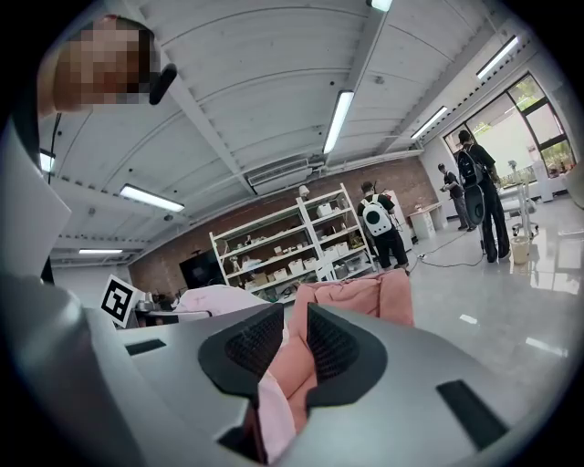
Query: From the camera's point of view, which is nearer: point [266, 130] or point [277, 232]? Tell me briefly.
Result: It looks like point [266, 130] is nearer.
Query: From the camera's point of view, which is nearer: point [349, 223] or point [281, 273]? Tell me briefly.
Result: It looks like point [281, 273] is nearer.
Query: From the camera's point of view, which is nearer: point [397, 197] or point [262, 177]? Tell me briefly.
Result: It looks like point [262, 177] is nearer.
